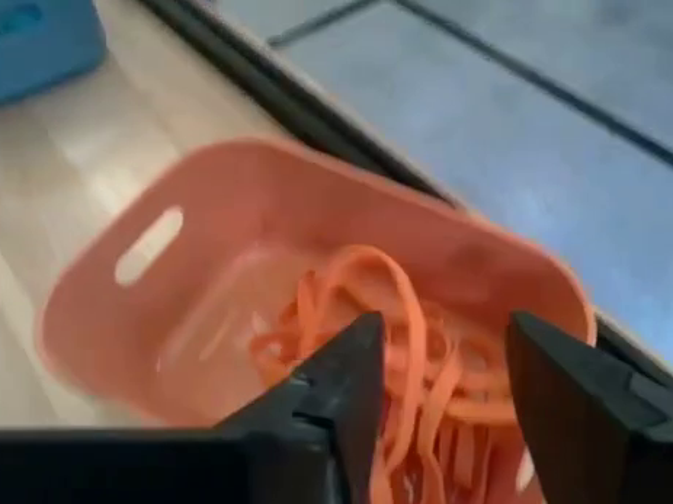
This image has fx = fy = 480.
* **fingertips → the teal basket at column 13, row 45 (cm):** 29.2
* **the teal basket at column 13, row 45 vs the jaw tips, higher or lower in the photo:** higher
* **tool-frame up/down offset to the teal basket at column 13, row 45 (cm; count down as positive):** -7.6
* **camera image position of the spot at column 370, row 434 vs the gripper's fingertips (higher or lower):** lower
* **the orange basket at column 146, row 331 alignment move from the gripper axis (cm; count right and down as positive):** [-10.6, 3.3]
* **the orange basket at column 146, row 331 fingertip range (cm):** 12.8
